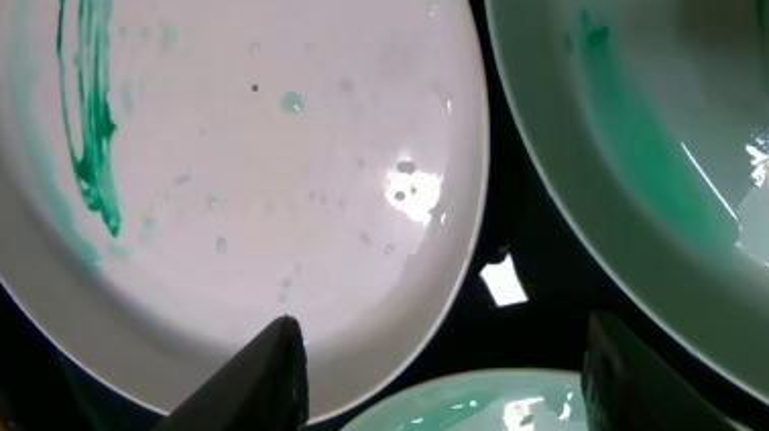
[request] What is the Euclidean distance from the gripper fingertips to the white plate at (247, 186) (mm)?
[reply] around 108 mm
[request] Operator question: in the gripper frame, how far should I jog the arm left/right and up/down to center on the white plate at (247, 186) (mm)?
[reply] 53 mm left; 21 mm down
